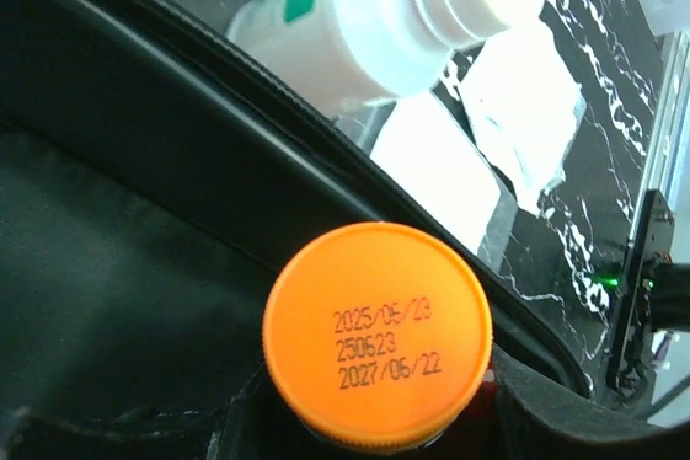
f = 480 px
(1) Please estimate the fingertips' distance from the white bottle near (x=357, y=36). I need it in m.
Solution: 0.081 m, roughly.
